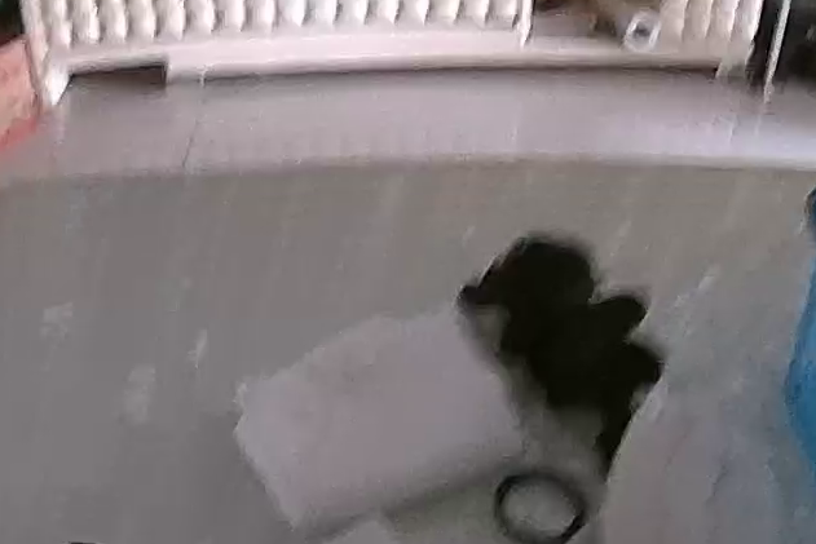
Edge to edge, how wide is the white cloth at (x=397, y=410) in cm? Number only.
9.3
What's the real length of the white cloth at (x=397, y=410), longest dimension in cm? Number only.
13.0
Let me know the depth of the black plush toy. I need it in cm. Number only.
41.4
